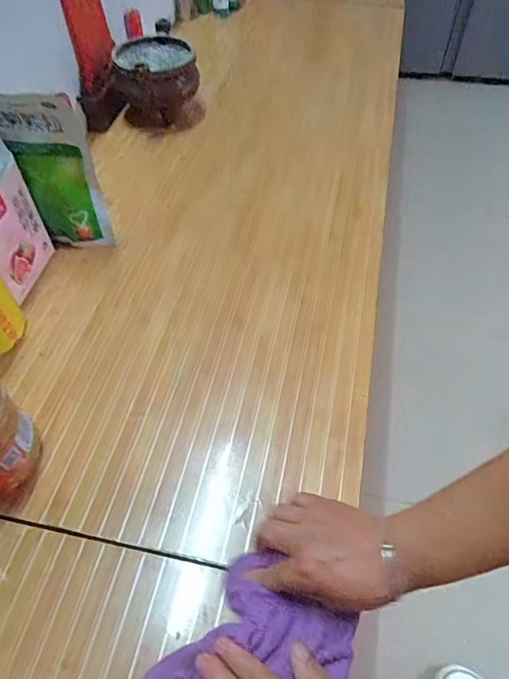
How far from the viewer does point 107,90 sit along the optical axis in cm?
85.3

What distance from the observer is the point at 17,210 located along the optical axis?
59.7 centimetres

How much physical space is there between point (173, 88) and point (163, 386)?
0.56m

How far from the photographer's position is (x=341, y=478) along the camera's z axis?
1.595ft

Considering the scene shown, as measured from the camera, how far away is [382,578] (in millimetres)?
374

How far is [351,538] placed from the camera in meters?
0.39

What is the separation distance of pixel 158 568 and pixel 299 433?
0.626 ft

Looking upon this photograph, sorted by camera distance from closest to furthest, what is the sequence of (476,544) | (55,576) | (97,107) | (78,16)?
(476,544)
(55,576)
(78,16)
(97,107)

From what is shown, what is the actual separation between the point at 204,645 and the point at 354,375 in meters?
0.31

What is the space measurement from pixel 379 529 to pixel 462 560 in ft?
0.20

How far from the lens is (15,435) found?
1.507 ft

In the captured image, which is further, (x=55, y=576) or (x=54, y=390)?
(x=54, y=390)

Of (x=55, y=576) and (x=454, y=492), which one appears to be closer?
(x=454, y=492)

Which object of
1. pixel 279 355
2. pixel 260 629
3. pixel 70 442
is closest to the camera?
pixel 260 629

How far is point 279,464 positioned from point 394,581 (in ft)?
0.54

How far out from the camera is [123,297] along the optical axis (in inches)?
24.46

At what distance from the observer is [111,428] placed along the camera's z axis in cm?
53.1

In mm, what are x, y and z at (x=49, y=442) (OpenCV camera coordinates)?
(-216, 109, 517)

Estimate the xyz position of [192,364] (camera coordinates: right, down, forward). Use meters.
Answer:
(-0.072, 0.029, 0.569)

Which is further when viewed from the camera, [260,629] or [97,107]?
[97,107]

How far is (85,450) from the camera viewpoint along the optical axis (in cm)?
51.5

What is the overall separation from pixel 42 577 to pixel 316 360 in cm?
35.5

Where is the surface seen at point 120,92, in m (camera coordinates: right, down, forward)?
(-0.235, -0.432, 0.854)
